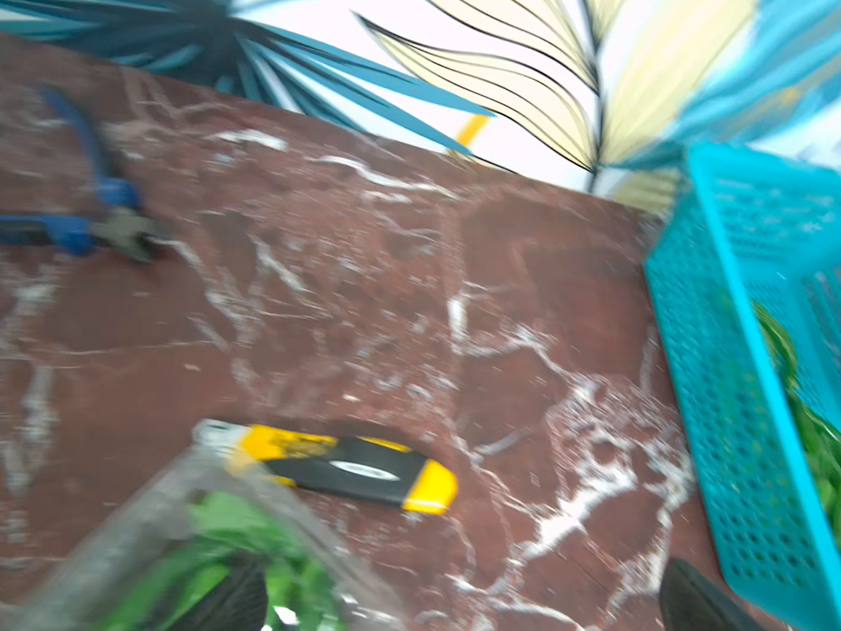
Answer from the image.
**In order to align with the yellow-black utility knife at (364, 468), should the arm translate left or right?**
left

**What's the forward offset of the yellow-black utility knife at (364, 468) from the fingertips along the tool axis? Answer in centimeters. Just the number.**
12.6

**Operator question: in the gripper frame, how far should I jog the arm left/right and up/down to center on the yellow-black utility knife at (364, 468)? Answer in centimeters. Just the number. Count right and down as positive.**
-5.9, 8.3

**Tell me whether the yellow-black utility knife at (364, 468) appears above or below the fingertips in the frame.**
above

